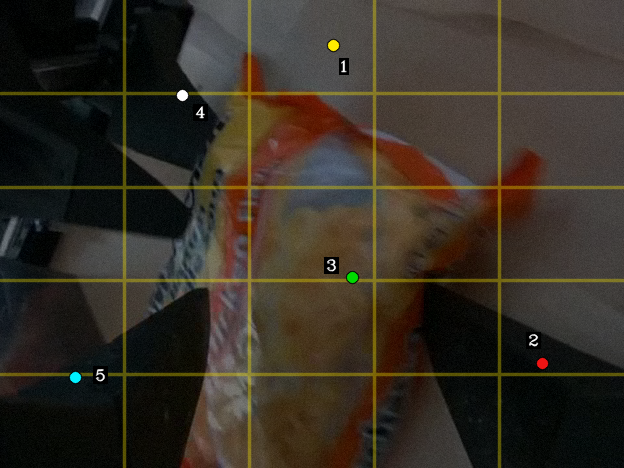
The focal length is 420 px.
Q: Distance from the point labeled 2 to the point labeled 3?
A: Best guess: 4.1 cm.
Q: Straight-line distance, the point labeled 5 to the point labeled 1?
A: About 14.5 cm.
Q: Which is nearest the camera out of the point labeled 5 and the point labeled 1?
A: The nearer one is the point labeled 5.
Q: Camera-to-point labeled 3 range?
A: Roughly 9.8 cm from the viewpoint.
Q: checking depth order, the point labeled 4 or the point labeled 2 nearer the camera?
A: The point labeled 2, it seems.
